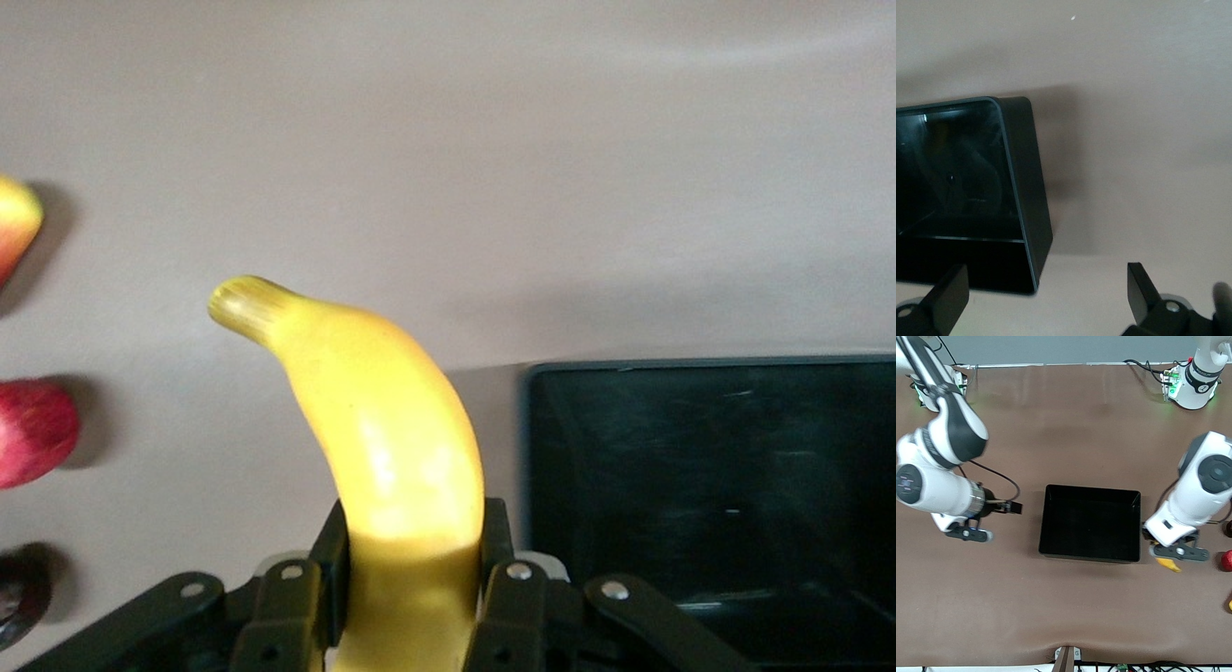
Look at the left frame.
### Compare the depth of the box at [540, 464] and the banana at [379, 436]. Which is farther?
The box.

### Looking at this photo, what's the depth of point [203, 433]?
38.7 cm.

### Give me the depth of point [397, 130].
37.6 cm.

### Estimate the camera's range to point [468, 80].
37.4 cm.

